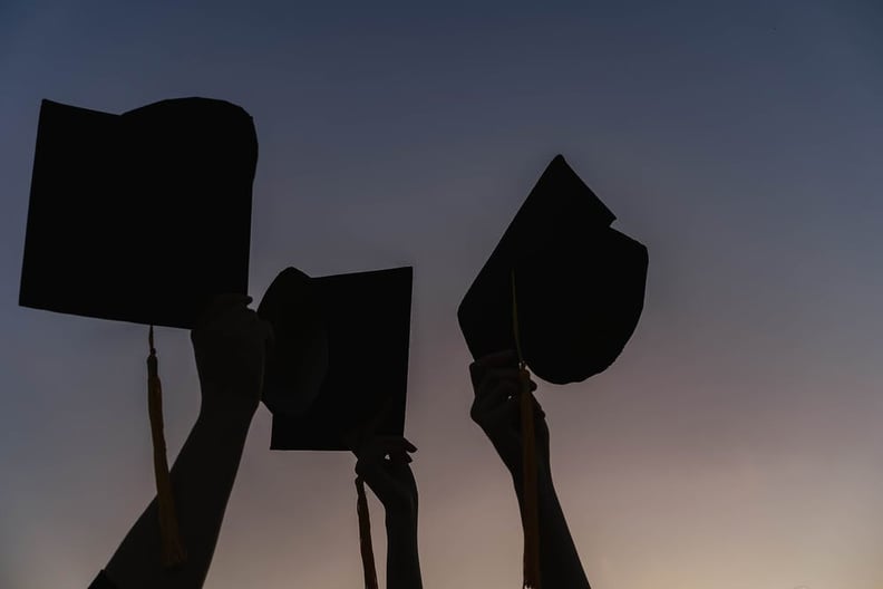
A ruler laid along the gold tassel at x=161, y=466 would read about 23 centimeters.
